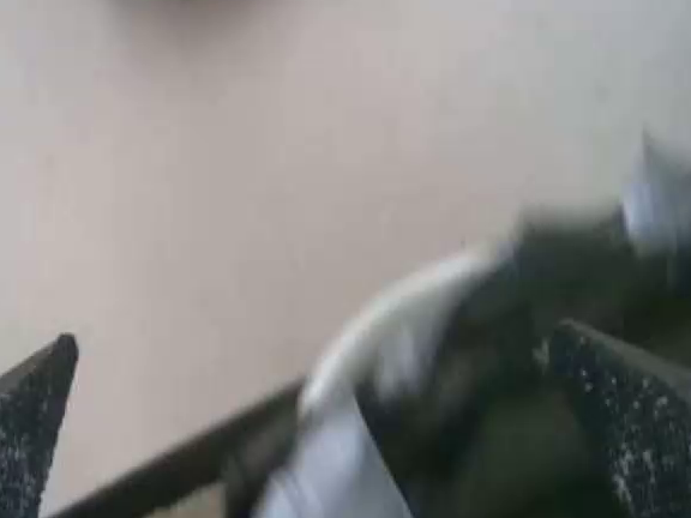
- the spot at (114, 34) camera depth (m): 0.442
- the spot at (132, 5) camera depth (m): 0.441
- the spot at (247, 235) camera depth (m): 0.561
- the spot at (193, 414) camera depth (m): 0.611
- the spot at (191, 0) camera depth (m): 0.461
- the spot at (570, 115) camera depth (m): 0.676
